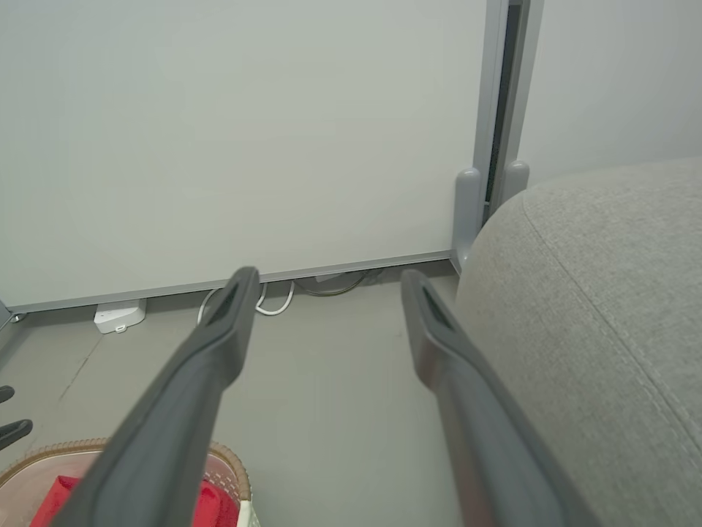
Relative to the camera, the surface at 275,168 sits at a depth of 553 millimeters.
The picture puts the pale partition panel located at 160,147 at a depth of 518 millimeters.
Between the surface at 77,344 and the surface at 243,163, the one lying at greater depth is the surface at 77,344.
The distance from the camera to the seat located at 657,293 comes out to 199 millimeters.
In this image, the depth of the surface at 577,81 is roughly 513 millimeters.
Measured from the camera, the surface at 256,244 is 634 millimeters away.
Going straight from the seat located at 657,293 to the pale partition panel located at 160,147 covers 587 millimeters.
